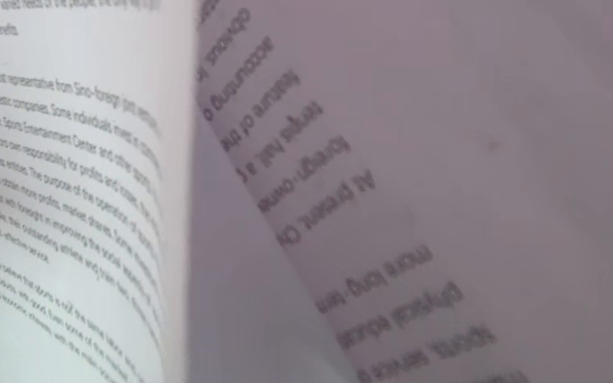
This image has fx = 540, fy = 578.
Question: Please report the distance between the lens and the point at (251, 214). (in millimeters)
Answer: 105 mm

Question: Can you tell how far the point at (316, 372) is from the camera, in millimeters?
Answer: 111 mm

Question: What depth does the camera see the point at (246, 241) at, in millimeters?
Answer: 108 mm

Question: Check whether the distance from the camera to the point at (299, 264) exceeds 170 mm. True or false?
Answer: false

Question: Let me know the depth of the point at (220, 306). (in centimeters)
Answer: 11.7 cm

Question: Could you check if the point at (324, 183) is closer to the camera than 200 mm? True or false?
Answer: true

